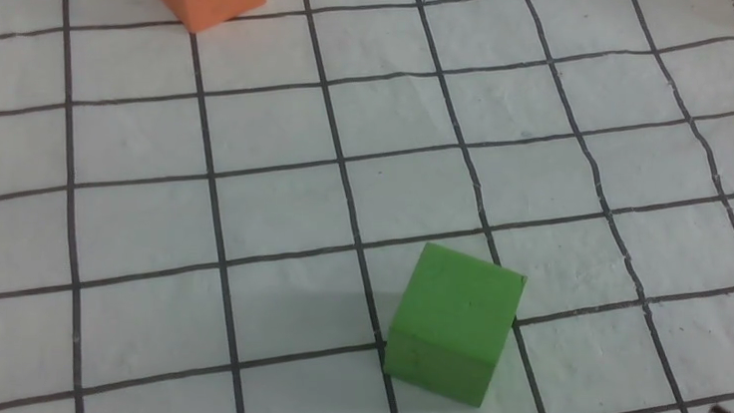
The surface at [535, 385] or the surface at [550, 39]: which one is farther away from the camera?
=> the surface at [550, 39]
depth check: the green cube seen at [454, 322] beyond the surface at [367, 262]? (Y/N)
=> N
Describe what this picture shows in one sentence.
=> A green block and part of an orange block rest on a white surface marked with a grid of black lines.
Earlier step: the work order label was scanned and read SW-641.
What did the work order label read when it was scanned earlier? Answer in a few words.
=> SW-641
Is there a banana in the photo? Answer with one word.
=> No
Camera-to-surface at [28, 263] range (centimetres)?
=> 31.3cm
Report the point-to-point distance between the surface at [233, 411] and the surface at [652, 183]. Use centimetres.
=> 18.2cm
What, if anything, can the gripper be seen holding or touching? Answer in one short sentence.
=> The gripper is not seen holding or touching anything.
